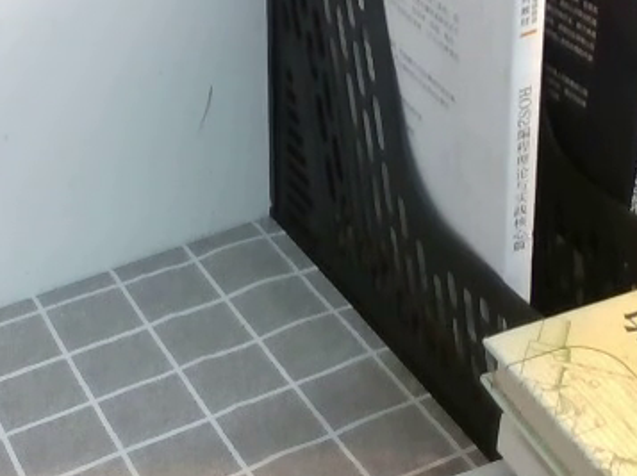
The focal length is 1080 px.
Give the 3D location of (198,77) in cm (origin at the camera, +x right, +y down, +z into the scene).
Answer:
(-6.9, -9.3, 63.0)

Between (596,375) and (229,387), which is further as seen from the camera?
(229,387)

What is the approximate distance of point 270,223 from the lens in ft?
2.34

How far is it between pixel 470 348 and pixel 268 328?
0.14 m

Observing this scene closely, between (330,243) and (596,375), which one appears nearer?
(596,375)

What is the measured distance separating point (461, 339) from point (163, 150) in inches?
8.63

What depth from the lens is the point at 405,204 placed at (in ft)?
1.78

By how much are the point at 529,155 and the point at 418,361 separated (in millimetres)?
171

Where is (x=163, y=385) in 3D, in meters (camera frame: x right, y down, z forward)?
(-0.085, 0.082, 0.587)

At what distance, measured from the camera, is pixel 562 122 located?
0.56 meters

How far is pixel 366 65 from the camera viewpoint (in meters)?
0.54

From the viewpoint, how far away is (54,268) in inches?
25.34

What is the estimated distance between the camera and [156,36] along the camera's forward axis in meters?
0.60

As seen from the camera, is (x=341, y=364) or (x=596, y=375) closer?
(x=596, y=375)

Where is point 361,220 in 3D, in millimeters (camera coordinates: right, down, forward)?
(23, -10, 592)

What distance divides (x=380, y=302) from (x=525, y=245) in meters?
0.14

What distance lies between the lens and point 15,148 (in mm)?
586

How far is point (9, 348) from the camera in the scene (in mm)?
608

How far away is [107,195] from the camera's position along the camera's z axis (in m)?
0.64

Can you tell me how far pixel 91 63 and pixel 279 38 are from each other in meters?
0.11

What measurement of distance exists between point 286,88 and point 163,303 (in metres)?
0.15
